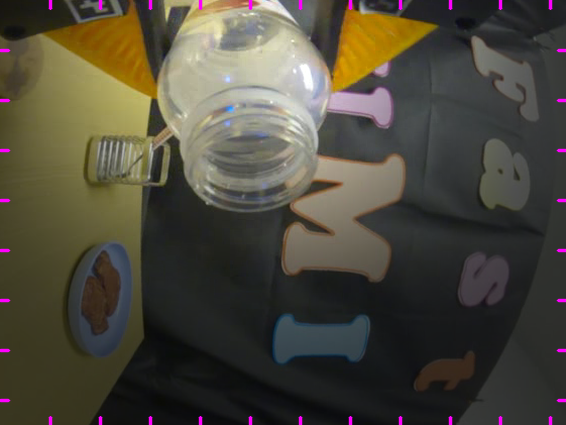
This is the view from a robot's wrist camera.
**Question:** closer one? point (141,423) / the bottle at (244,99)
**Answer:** the bottle at (244,99)

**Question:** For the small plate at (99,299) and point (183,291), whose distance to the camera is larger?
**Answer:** point (183,291)

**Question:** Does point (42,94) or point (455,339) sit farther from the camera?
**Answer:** point (455,339)

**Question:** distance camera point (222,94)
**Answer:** 90 mm

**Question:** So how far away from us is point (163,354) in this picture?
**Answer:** 848 mm

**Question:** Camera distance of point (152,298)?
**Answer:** 782 mm

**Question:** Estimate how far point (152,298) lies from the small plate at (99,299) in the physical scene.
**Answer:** 353 mm

